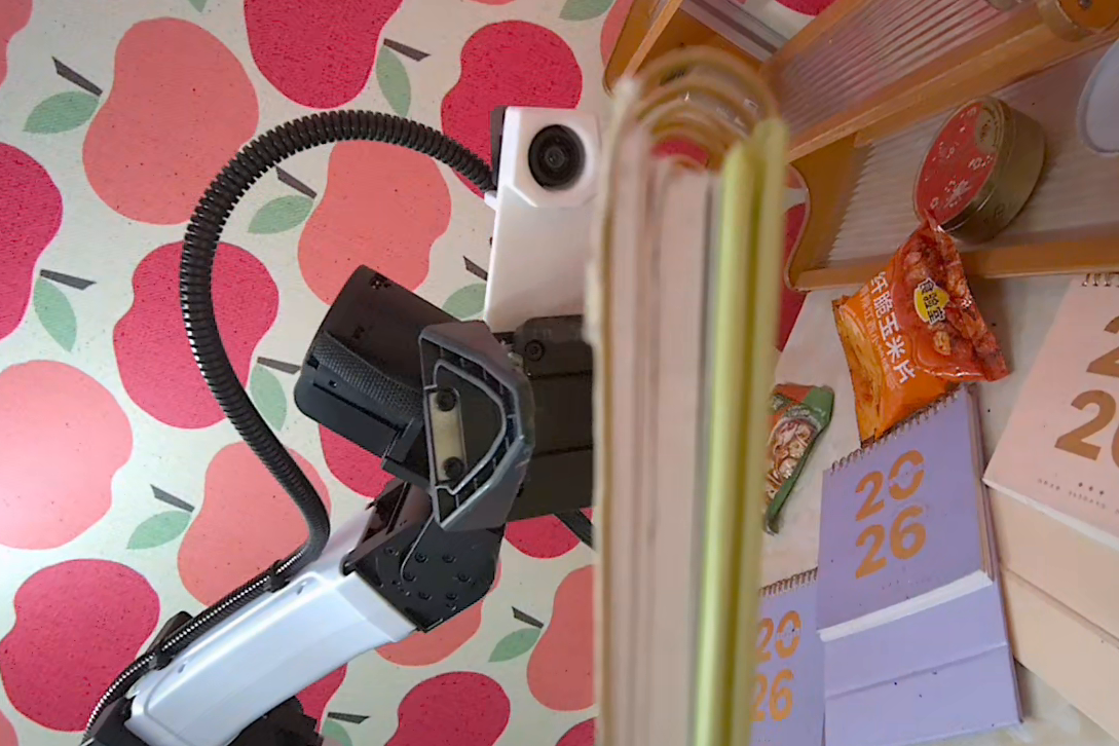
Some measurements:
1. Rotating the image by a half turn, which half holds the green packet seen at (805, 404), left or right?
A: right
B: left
B
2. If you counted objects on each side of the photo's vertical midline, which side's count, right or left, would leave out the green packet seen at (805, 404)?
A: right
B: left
B
